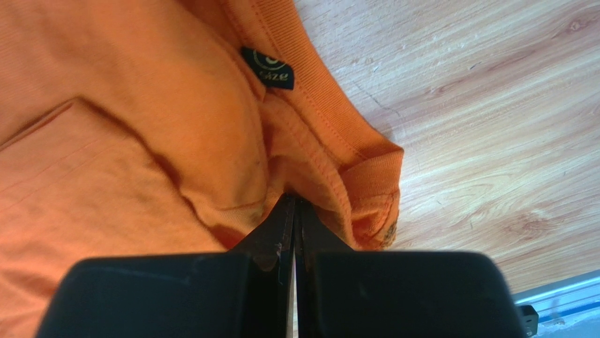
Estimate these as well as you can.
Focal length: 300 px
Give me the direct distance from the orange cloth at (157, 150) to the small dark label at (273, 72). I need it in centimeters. approx. 6.0 centimeters
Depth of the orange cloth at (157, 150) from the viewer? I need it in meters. approx. 0.128 meters
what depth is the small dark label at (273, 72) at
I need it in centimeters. approx. 11.6 centimeters
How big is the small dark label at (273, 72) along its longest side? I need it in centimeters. approx. 2.0 centimeters
